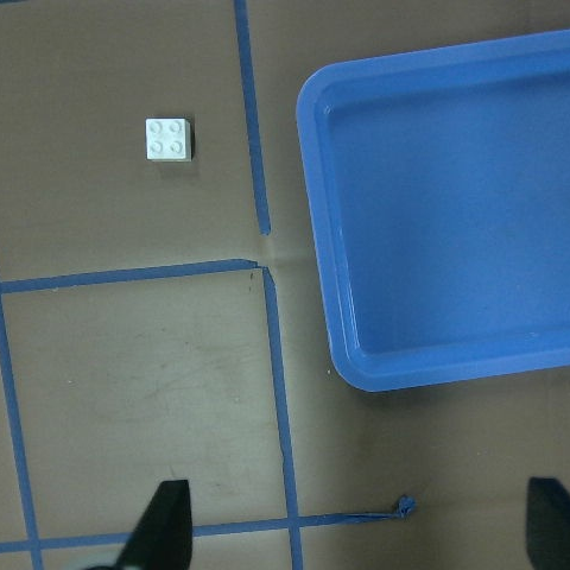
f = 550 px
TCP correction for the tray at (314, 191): left by 2 centimetres, up by 10 centimetres
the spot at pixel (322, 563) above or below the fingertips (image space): below
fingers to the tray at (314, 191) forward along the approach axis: 30 centimetres
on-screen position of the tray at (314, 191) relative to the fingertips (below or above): above
